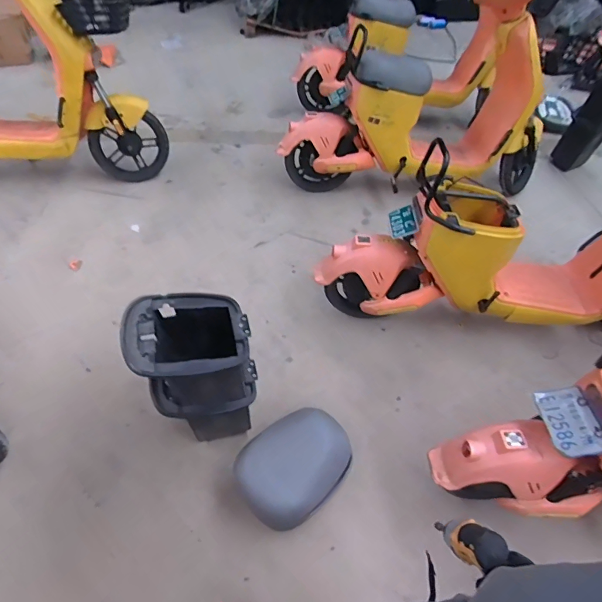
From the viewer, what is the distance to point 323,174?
7.798ft

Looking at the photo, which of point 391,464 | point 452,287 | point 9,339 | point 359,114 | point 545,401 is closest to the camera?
point 545,401

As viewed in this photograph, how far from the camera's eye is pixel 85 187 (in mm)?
2393

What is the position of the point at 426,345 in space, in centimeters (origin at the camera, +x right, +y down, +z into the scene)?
(51.7, 18.3, 172.3)

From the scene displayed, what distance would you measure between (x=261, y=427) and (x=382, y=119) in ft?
5.209

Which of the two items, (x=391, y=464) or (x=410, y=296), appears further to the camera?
(x=410, y=296)

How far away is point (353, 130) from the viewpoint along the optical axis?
220.8 cm

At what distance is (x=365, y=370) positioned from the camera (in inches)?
66.30

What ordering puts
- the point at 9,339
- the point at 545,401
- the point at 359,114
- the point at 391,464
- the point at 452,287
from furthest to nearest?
the point at 359,114
the point at 9,339
the point at 452,287
the point at 391,464
the point at 545,401

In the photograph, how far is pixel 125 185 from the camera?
238.7cm

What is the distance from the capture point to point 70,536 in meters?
1.286

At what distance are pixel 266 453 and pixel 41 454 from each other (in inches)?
30.00

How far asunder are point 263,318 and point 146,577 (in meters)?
0.998

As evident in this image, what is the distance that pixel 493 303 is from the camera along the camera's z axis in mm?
1506

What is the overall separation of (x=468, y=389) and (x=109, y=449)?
1.348 metres

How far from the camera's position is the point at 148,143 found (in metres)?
2.321

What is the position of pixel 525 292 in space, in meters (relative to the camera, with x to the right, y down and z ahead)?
(0.829, -0.031, 1.538)

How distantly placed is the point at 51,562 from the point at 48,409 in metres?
0.506

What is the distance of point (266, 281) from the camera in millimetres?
1938

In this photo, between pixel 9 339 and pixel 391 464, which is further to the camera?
pixel 9 339

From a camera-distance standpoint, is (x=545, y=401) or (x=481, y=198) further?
(x=481, y=198)

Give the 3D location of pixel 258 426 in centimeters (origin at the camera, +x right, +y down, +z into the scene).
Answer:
(-15.4, 45.6, 151.4)

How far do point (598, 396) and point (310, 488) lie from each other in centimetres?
84.6
